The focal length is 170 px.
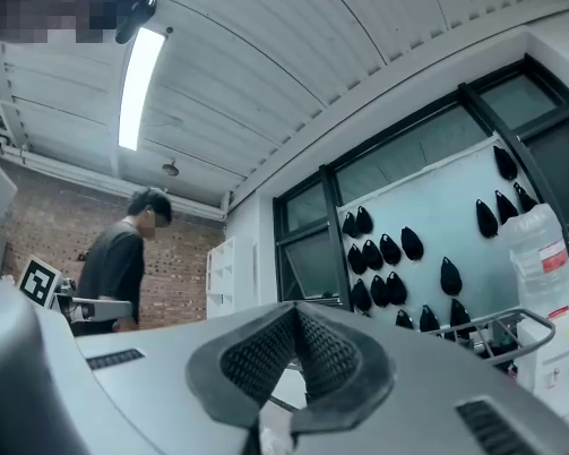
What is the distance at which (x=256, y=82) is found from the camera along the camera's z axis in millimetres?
1232

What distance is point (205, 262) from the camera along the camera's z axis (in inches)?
105.77

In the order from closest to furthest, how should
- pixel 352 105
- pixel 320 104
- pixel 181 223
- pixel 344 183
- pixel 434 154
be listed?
pixel 434 154 < pixel 352 105 < pixel 320 104 < pixel 344 183 < pixel 181 223

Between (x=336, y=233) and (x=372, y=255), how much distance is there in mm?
407

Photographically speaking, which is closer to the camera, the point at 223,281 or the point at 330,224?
the point at 330,224

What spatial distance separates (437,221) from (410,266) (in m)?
0.407

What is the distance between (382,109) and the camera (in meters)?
1.175

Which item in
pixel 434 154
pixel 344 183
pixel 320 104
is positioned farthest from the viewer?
pixel 344 183

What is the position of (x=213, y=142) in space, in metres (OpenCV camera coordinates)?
(-0.873, -1.017, 1.850)

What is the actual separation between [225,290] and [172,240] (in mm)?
1288

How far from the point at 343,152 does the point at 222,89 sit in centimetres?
138.5

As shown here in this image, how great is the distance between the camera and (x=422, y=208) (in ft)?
3.602

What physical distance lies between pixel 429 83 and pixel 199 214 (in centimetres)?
338.2

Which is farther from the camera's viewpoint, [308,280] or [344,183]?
[308,280]

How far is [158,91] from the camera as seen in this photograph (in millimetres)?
1136

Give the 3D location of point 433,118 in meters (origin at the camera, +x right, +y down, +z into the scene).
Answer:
(1.402, -1.030, 1.083)

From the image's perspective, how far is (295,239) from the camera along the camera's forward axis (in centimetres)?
205.0

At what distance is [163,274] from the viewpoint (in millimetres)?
2208

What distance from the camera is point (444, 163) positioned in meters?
0.978

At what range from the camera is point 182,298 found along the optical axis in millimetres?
2275

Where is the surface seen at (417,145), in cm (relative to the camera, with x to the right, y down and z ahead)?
(123.9, -76.1, 121.6)

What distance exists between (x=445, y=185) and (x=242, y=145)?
6.987 ft

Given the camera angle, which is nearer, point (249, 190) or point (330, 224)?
point (330, 224)
